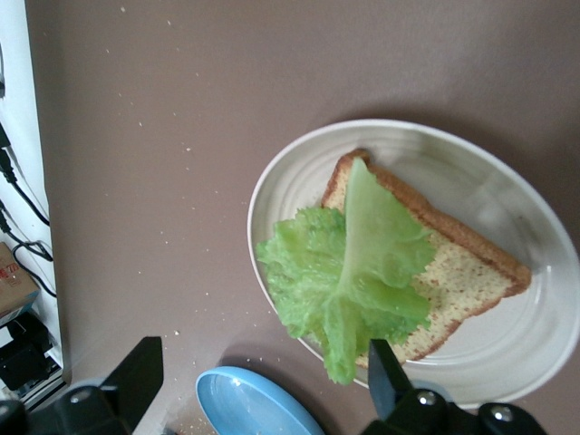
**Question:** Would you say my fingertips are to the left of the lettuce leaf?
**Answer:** yes

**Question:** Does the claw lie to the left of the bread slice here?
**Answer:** yes

